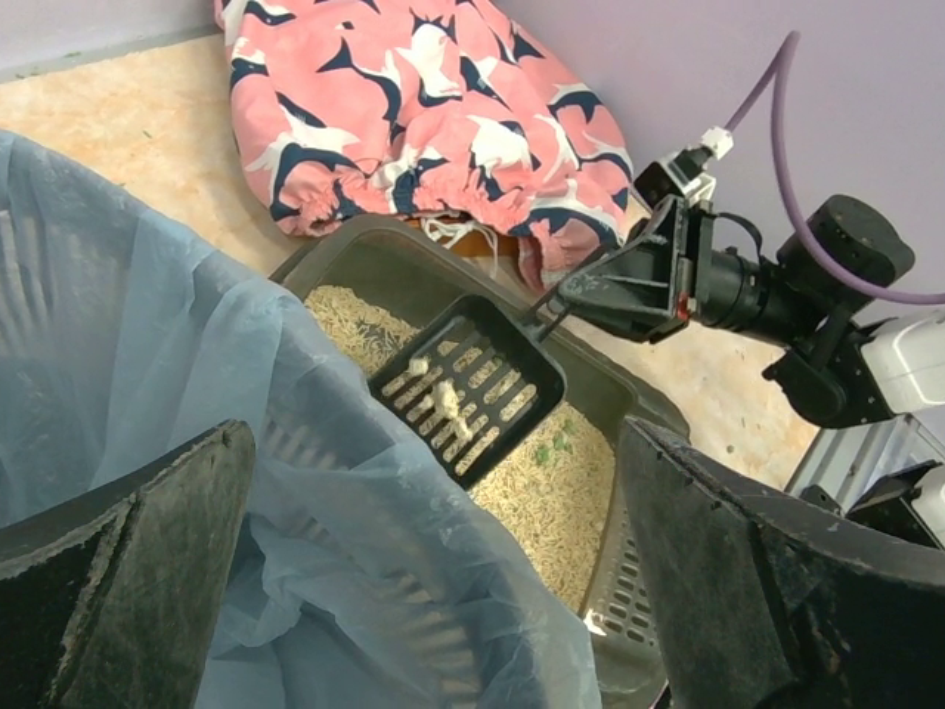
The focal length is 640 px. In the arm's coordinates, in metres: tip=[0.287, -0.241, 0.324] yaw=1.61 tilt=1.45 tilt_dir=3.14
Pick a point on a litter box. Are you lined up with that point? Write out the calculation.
Litter box: pixel (378, 257)
Spot straight below the gripper: (424, 450)
Gap right in the image ≈ 0.029 m, after correcting for the viewing angle (in raw pixels, the point is left of the landing spot)
Gap up in the image ≈ 0.246 m
Image right, in the arm's axes = (cos(yaw), sin(yaw)) = (cos(1.61), sin(1.61)) = (-0.039, 0.999)
Image up, in the arm's axes = (-sin(yaw), cos(yaw)) = (-0.999, -0.039)
Move = gap right · image right + gap up · image up = 0.029 · (-0.039, 0.999) + 0.246 · (-0.999, -0.039) = (-0.247, 0.019) m
Goal = tip + move = (0.287, -0.241) + (-0.247, 0.019) = (0.040, -0.222) m
Distance to move = √((-0.247)² + 0.019²) = 0.248 m
Lined up (within 0.02 m)? 0.248 ≥ 0.02, so no
